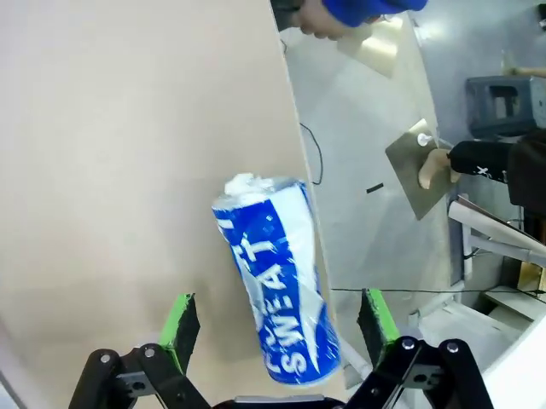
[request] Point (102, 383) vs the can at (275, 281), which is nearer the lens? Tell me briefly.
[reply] Point (102, 383) sits closer.
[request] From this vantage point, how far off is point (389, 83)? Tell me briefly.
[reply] Roughly 1168 millimetres.
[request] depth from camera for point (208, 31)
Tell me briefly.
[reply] 167 millimetres, roughly.
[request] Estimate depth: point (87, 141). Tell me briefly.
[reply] It's 156 millimetres away.
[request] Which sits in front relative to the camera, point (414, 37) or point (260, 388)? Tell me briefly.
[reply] That's point (260, 388).
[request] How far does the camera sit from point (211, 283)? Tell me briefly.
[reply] Somewhere near 189 millimetres.
